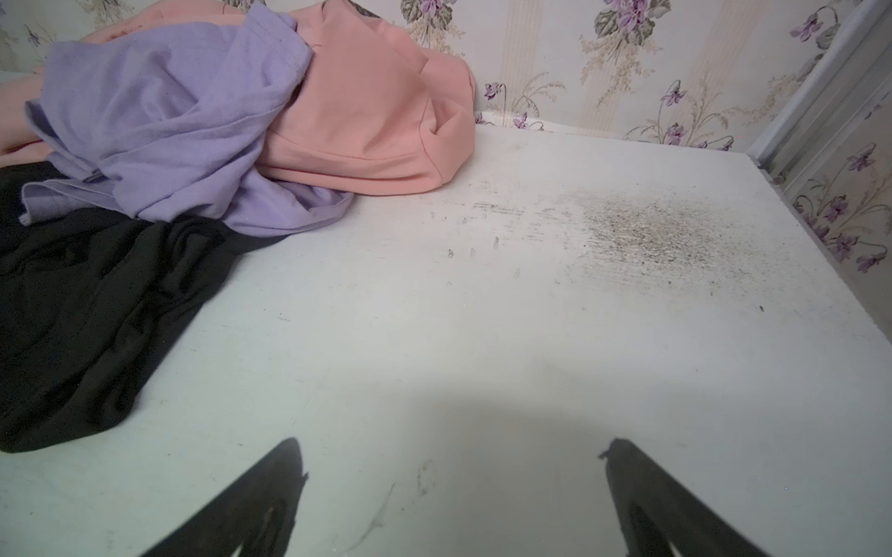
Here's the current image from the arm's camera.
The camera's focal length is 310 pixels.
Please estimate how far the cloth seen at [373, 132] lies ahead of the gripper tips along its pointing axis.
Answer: 204 millimeters.
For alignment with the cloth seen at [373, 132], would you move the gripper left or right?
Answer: Left.
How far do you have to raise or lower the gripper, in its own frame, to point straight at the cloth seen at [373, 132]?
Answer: 72 millimeters up.
